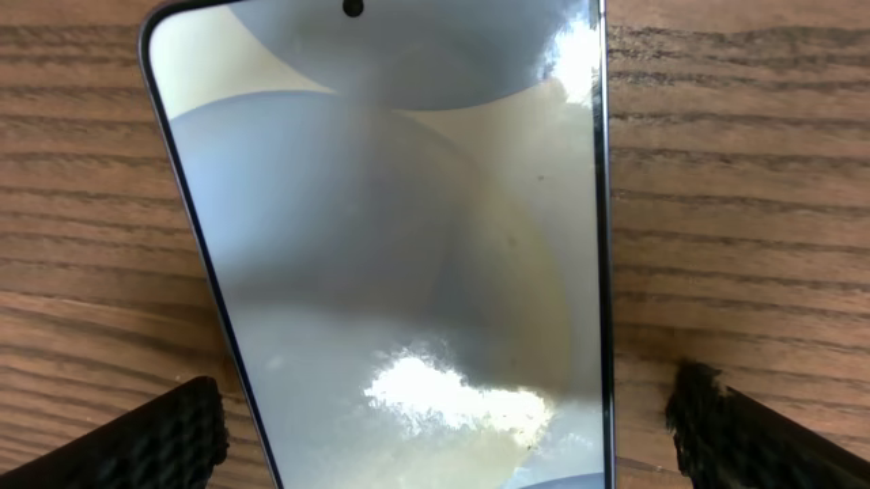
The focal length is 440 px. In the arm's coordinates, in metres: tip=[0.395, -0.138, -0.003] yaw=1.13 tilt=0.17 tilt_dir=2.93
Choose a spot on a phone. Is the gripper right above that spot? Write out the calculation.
Phone: at (385, 124)
Going straight down, the gripper lands at: (431, 401)
Gap right in the image ≈ -0.008 m
Gap up in the image ≈ 0.057 m
Image right, in the arm's axes = (cos(yaw), sin(yaw)) = (cos(1.13), sin(1.13)) = (0.427, 0.904)
Image up, in the arm's axes = (-sin(yaw), cos(yaw)) = (-0.904, 0.427)
Move = gap right × image right + gap up × image up = -0.008 × (0.427, 0.904) + 0.057 × (-0.904, 0.427) = (-0.055, 0.017) m
Goal = tip + move = (0.395, -0.138) + (-0.055, 0.017) = (0.340, -0.121) m
Distance to move = √((-0.055)² + 0.017²) = 0.058 m
Lined up (within 0.02 m)? 0.058 ≥ 0.02, so no
